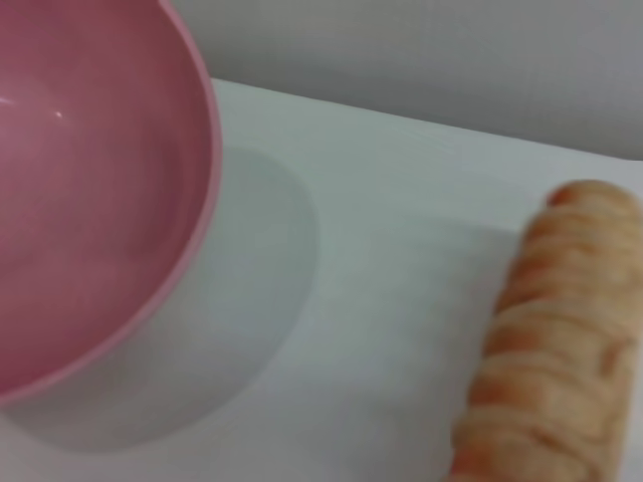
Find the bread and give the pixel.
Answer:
(553, 341)

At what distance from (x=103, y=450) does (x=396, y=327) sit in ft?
0.388

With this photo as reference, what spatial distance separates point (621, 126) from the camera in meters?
0.322

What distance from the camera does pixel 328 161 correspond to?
1.026 ft

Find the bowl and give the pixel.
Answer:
[91, 200]

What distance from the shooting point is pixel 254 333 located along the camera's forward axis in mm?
248

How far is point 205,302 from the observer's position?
258mm

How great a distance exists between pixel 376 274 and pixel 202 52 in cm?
20.2

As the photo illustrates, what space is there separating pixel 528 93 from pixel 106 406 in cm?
25.4

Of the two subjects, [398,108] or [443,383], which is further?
[398,108]

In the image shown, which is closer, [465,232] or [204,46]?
[465,232]

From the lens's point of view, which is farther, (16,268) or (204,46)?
(204,46)

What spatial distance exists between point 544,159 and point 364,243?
10.7 cm

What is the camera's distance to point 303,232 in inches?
11.11

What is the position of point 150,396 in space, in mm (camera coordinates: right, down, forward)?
(-67, 58, 232)

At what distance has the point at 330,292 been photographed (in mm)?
260

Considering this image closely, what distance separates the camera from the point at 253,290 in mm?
262

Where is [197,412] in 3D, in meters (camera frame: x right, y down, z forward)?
(-0.049, 0.063, 0.227)

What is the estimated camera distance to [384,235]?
0.920ft
